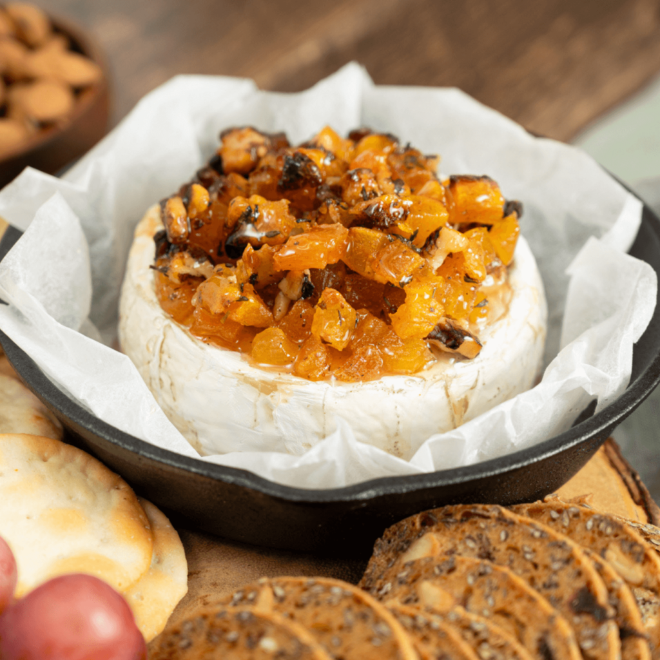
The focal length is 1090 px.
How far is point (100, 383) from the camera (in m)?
0.290
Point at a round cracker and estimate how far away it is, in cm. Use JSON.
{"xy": [159, 577], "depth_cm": 28.1}
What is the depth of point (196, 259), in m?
0.304
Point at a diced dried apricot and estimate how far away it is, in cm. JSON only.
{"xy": [312, 248], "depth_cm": 28.5}
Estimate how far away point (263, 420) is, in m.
0.291
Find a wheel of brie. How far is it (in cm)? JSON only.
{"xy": [330, 296], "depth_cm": 28.3}
